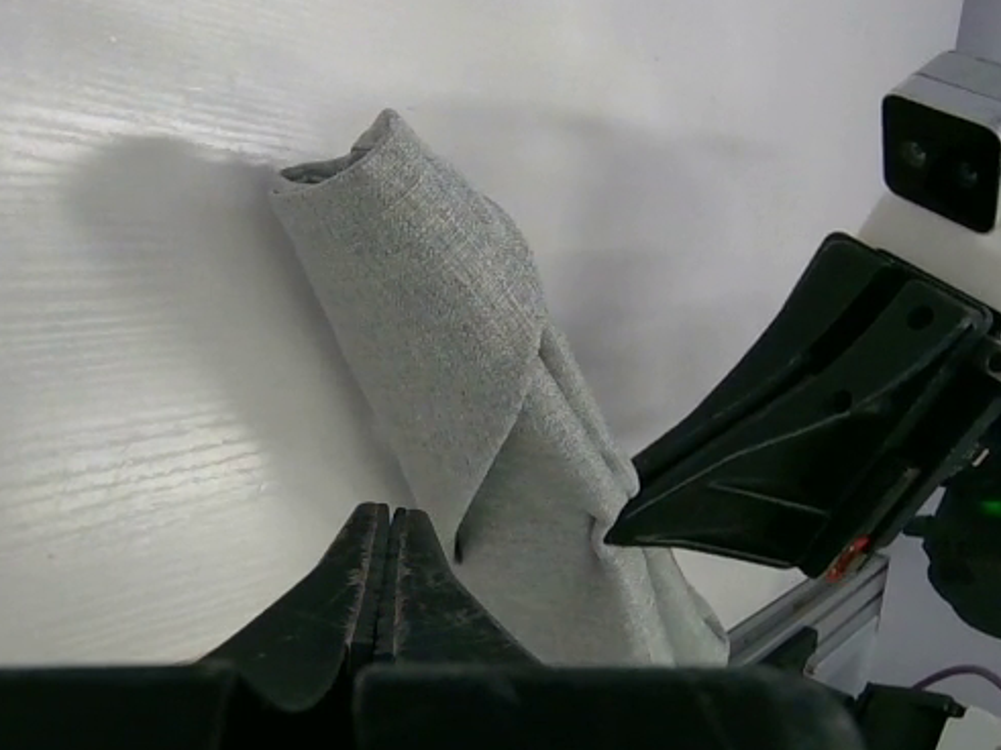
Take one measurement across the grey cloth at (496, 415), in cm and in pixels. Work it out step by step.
True size ≈ 6.0 cm
Edges: (401, 463), (580, 373)
Size in pixels = √((580 - 401)² + (463 - 373)²) = 200 px
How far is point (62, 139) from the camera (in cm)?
20.4
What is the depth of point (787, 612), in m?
0.660
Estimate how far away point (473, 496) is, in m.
0.248
